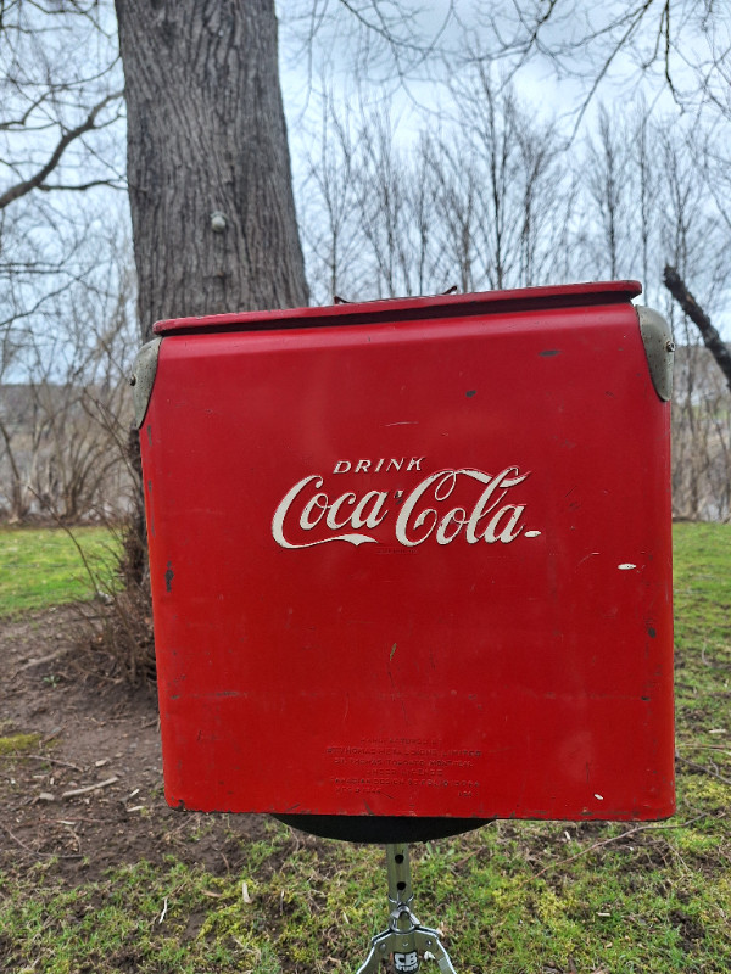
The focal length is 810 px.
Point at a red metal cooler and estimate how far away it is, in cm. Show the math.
Position in the image: (413, 559)
Endpoints: (355, 306), (476, 822)
Span in pixels = √((476 − 355)² + (822 − 306)²) = 530 px
Actual span ≈ 44.0 cm
Depth = focal length × actual span / span in pixels = 810 × 44.0 / 530 = 67.2 cm
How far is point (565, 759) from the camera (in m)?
0.663
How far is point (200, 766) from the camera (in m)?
0.709
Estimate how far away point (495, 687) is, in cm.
66.7
